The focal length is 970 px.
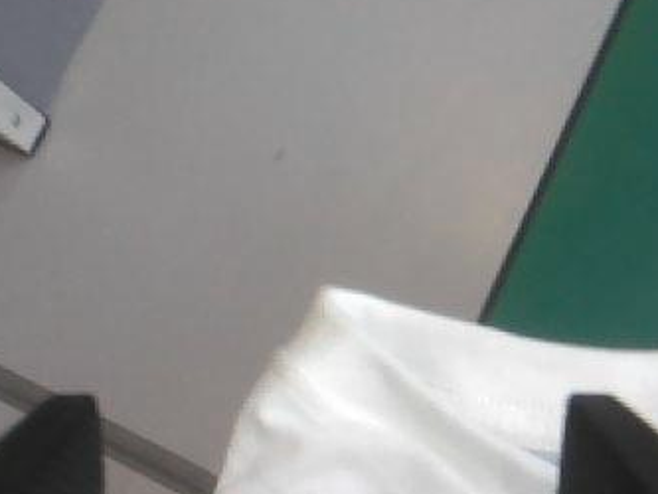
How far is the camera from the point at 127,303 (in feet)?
1.111

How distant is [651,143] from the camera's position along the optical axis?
0.272 m

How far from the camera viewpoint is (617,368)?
0.822 feet

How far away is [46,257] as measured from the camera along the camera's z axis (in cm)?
35.4

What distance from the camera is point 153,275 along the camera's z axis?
1.115 ft

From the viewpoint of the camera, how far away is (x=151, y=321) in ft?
1.095

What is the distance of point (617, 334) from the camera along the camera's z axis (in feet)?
0.846
